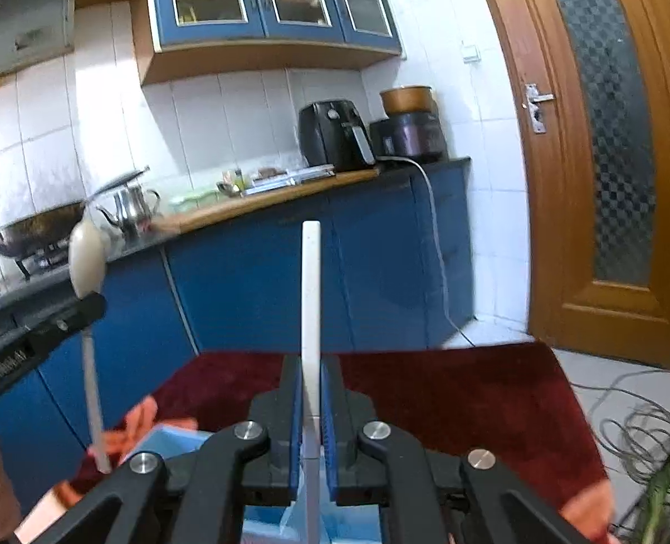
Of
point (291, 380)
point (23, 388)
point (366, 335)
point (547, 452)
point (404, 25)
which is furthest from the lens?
point (404, 25)

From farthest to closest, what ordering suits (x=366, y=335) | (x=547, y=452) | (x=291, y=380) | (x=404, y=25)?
(x=404, y=25) > (x=366, y=335) > (x=547, y=452) > (x=291, y=380)

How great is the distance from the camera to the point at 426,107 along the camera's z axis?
1255 mm

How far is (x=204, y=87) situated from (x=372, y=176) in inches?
30.13

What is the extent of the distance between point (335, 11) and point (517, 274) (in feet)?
4.379

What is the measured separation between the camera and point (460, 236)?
1408 millimetres

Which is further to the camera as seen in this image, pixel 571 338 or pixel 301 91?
pixel 301 91

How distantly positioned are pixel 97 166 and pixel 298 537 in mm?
1224

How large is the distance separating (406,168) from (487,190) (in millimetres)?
478

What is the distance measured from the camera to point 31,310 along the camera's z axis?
19.26 inches

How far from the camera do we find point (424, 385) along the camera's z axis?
38.6cm

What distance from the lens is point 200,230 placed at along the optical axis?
0.719 metres

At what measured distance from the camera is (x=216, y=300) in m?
0.771

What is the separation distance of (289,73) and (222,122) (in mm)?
414

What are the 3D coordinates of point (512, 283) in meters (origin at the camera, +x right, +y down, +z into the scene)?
(0.801, 0.049, 1.396)

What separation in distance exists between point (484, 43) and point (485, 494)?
4.931 ft

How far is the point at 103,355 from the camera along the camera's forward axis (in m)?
0.606

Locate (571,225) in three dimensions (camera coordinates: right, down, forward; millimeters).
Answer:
(871, -171, 1026)

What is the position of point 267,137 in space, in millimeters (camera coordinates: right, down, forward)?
(-273, -558, 1315)

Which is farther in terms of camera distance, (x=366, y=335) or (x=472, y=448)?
(x=366, y=335)

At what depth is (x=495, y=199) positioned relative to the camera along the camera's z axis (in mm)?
1324

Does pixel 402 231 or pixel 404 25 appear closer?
pixel 402 231

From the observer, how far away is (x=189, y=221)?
665mm
